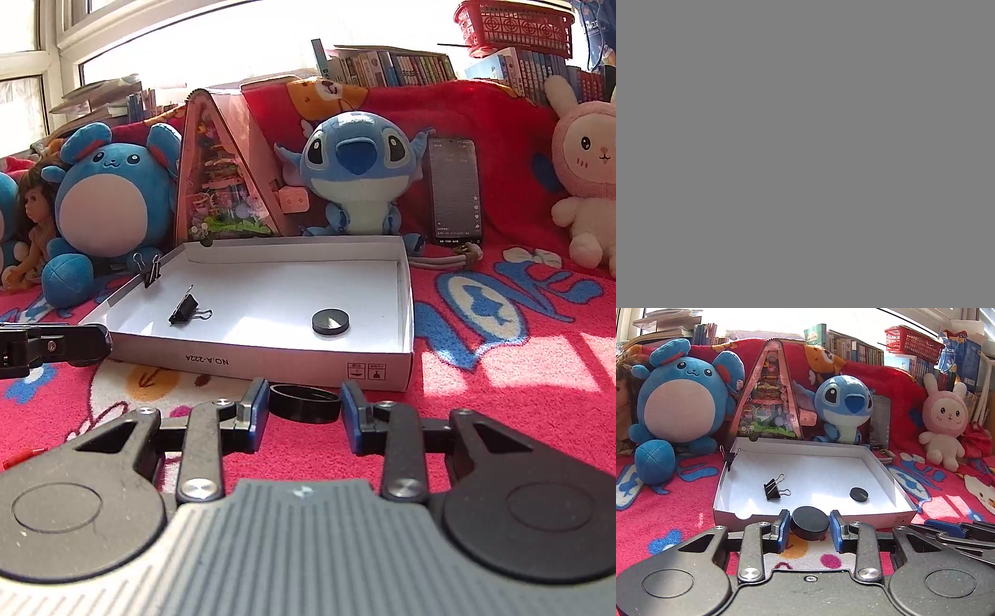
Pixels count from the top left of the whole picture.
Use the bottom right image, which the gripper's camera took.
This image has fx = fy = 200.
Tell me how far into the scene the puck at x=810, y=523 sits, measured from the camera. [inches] 6.0in
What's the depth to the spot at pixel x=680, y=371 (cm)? 30.2cm
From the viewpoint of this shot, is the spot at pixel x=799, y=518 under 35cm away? yes
